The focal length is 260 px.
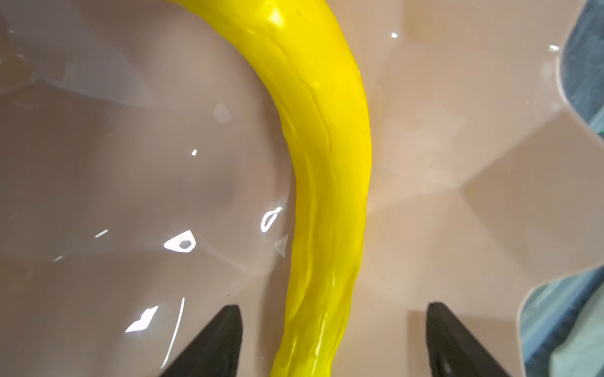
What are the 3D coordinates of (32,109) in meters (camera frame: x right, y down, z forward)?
(-0.091, -0.025, 0.097)

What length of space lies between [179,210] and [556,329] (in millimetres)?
279

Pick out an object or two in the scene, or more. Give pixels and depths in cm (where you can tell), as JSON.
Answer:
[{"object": "banana", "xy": [326, 134], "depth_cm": 9.0}, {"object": "peach bowl", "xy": [519, 203]}]

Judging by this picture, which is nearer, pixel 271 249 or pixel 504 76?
pixel 504 76

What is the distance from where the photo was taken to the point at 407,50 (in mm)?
97

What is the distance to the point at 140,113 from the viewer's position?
109 millimetres

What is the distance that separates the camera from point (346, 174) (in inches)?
3.75

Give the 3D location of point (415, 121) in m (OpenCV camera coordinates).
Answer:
(0.049, -0.027, 0.109)

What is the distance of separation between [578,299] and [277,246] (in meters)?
0.234

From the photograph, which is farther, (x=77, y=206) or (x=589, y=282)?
(x=589, y=282)

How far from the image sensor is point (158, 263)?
13.3 centimetres

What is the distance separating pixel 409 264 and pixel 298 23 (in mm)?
109

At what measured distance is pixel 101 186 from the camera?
117 mm

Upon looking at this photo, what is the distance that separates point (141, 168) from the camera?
118mm

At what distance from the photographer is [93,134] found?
108 millimetres

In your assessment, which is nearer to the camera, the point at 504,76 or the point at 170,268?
the point at 504,76

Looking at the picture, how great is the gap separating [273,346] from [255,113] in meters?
0.119

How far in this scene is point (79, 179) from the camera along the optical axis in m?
0.113
